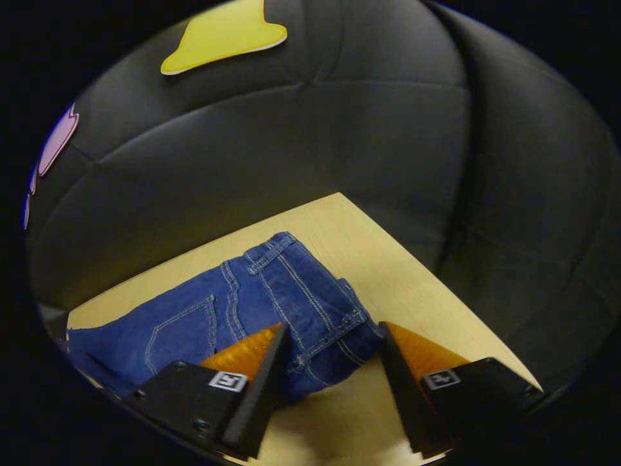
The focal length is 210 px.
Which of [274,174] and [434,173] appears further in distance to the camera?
[434,173]

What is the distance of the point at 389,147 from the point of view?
0.279 m

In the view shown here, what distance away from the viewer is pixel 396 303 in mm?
171

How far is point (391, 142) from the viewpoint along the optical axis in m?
0.274

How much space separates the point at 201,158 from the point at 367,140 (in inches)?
8.73

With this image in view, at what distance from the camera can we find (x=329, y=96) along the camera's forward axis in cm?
19.9

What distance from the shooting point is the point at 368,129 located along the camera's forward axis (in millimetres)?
248

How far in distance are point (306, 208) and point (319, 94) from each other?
0.608ft

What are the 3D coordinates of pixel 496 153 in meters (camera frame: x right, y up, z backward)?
(0.374, 0.193, -0.262)

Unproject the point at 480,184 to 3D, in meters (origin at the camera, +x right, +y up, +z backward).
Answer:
(0.367, 0.125, -0.327)

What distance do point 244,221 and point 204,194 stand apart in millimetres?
77

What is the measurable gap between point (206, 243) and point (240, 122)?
7.92 inches

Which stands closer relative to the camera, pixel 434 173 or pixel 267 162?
pixel 267 162

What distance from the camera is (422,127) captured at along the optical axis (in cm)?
26.6

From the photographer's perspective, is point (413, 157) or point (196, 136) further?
point (413, 157)

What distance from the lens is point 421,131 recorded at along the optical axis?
0.270 metres

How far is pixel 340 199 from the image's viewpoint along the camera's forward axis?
314mm

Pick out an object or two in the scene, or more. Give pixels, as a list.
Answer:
- waist (310, 311)
- jeans (227, 317)
